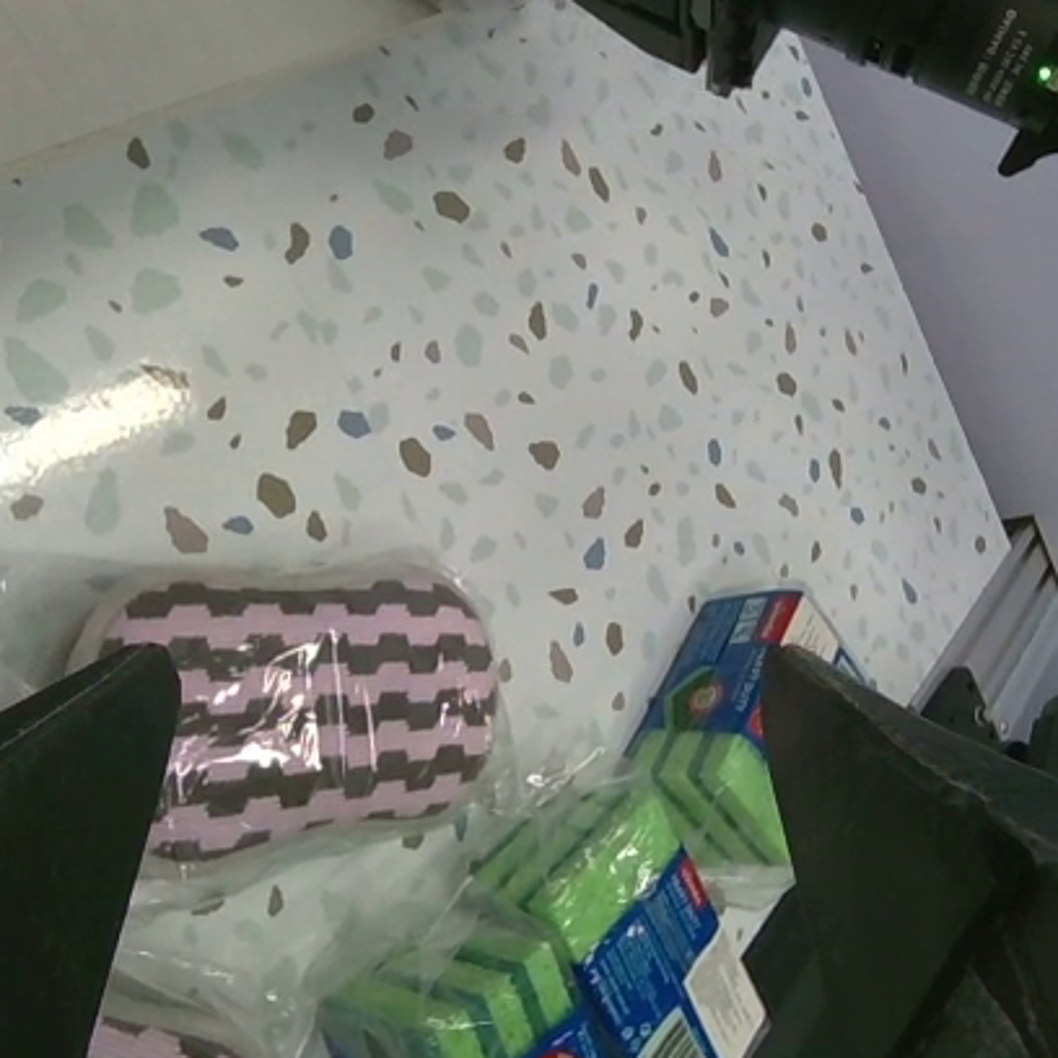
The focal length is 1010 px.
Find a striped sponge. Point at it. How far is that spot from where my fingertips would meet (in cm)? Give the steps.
Where the fingertips would meet: pixel (463, 660), depth ≈ 14.8 cm
Striped sponge: pixel (714, 781), depth ≈ 44.8 cm
Forward = object depth − fingertip depth = 44.8 − 14.8 = 30.0 cm
Right of the fingertips ≈ 9.5 cm
Down from the fingertips ≈ 10.4 cm
Straight-line distance = √(forward² + right² + down²) = √(30.0² + 9.5² + 10.4²) = 33.1 cm
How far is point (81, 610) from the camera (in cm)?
34.1
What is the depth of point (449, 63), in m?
0.504
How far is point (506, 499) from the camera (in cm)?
47.4
